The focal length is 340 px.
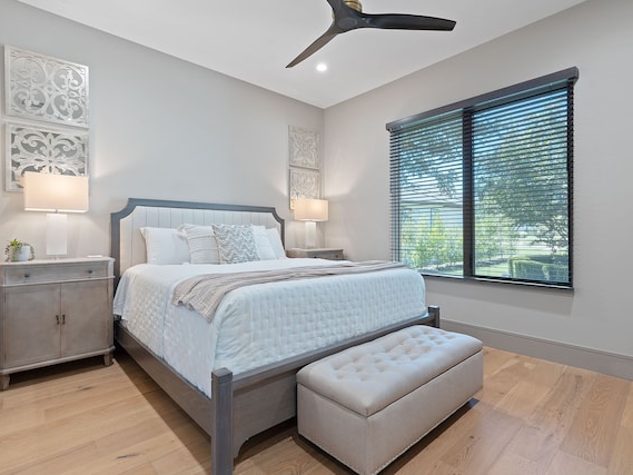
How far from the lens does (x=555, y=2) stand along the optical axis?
8.91 ft

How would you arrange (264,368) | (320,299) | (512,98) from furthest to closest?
(512,98)
(320,299)
(264,368)

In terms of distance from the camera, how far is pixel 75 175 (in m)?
2.96

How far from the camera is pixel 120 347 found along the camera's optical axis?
300 cm

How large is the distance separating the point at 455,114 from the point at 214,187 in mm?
2741

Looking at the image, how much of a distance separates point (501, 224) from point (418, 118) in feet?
4.82

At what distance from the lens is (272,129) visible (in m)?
4.41

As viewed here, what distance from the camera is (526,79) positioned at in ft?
9.89

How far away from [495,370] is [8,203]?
13.4 ft

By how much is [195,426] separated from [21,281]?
1.65 m

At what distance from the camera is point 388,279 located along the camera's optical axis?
2411mm

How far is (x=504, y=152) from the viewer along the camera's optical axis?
3.16 meters

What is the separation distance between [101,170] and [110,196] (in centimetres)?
24

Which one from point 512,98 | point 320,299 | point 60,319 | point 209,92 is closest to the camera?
point 320,299

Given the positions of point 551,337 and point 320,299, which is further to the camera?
point 551,337

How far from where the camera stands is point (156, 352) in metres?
2.11

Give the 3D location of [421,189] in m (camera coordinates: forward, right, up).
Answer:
(3.87, 1.19, 0.55)

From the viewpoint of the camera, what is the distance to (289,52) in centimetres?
347

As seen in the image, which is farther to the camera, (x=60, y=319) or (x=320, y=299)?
(x=60, y=319)

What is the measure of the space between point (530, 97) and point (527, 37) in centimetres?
53

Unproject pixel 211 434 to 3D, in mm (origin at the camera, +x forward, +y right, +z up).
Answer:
(1459, -454, -853)

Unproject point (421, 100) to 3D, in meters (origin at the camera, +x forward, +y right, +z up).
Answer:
(3.82, 1.18, 1.55)

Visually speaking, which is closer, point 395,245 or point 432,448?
point 432,448
